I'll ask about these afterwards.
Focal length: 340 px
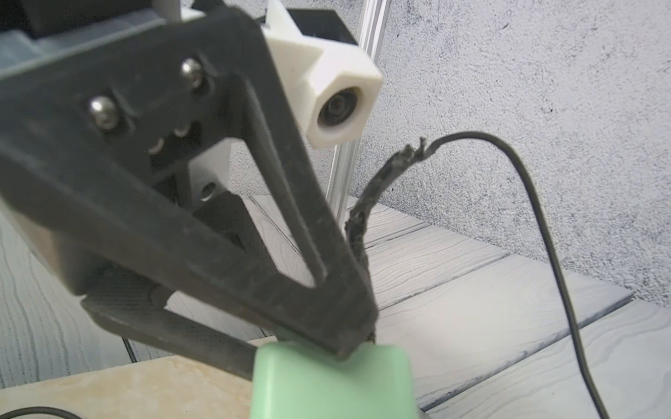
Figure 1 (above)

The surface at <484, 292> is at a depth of 19 inches.
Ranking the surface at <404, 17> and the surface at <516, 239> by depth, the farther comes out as the surface at <404, 17>.
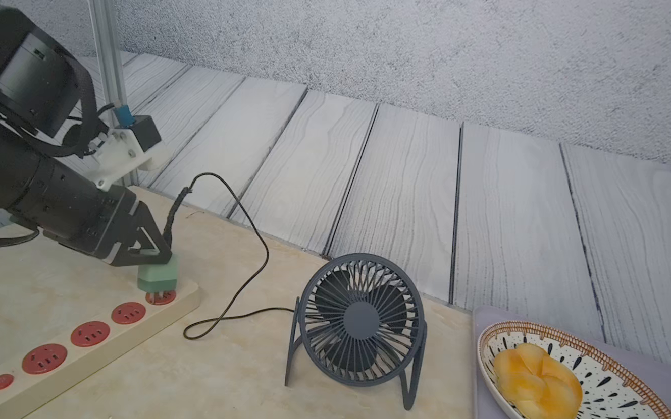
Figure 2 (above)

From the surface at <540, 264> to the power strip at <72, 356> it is 24 inches.
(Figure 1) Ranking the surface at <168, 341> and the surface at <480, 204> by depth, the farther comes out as the surface at <480, 204>.
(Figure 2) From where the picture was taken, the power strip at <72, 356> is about 12 inches away.
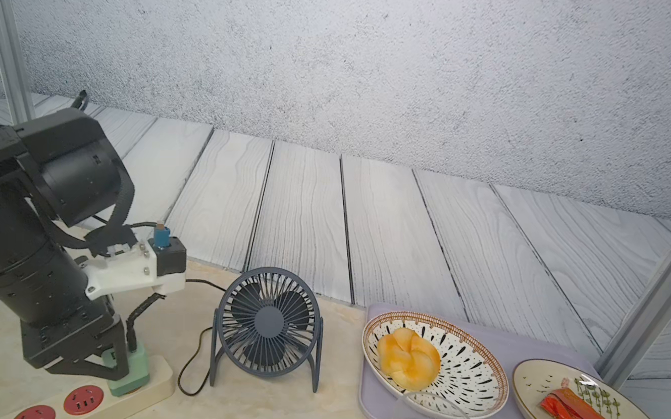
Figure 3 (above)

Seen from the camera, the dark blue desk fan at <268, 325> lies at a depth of 15 inches.
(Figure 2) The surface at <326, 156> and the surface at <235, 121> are 8 inches apart.
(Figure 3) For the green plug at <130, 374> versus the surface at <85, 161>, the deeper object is the green plug at <130, 374>.
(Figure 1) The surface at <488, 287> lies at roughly 19 inches from the camera.
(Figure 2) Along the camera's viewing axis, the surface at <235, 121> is 26 inches out.
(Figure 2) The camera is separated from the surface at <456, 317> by 20 inches.
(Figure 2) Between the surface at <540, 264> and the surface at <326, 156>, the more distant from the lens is the surface at <326, 156>.
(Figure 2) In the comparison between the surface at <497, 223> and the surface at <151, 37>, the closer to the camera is the surface at <497, 223>.
